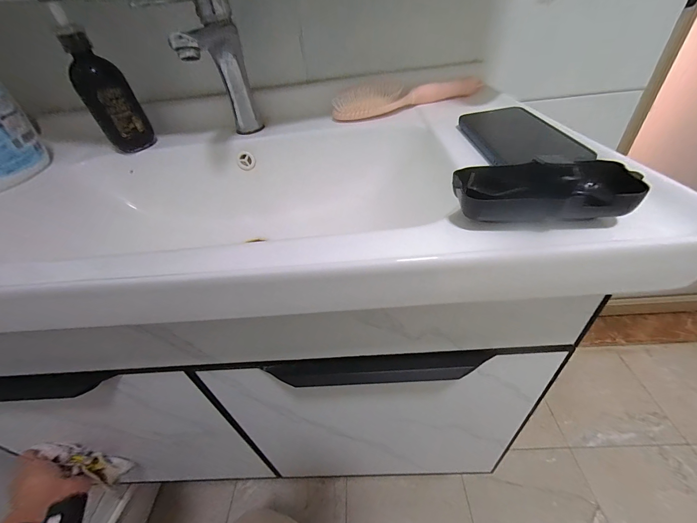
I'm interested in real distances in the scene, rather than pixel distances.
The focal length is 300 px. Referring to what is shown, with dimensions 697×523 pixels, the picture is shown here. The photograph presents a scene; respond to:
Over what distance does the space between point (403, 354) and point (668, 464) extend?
3.031ft

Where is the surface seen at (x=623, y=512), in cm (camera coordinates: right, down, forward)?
(61.4, 55.9, 65.6)

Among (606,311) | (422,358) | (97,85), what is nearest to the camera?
(422,358)

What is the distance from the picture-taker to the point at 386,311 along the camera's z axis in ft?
0.826

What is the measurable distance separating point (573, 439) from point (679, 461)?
223mm

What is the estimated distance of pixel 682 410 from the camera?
808 millimetres

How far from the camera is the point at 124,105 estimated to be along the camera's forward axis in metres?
0.446

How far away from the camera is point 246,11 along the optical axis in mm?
425

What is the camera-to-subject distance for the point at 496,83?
0.504m

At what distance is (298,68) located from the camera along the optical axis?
50.7 centimetres

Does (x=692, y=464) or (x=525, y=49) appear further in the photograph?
(x=692, y=464)

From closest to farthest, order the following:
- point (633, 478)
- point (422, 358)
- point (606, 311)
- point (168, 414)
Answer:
point (422, 358) < point (168, 414) < point (633, 478) < point (606, 311)

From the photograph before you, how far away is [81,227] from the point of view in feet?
1.626

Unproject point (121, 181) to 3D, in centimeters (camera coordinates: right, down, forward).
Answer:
(-37.3, -13.1, 48.7)

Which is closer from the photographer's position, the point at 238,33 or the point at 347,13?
the point at 238,33

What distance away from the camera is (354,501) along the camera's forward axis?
71.0cm

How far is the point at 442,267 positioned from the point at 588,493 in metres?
0.896

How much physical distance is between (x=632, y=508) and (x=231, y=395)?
0.924m

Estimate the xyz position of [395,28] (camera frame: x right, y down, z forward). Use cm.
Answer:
(9.0, -44.3, 56.2)

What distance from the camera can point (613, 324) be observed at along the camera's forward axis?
1001mm

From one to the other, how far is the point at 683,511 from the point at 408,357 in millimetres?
892

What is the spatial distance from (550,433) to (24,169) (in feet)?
3.909

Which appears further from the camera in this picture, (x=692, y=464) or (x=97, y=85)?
(x=692, y=464)
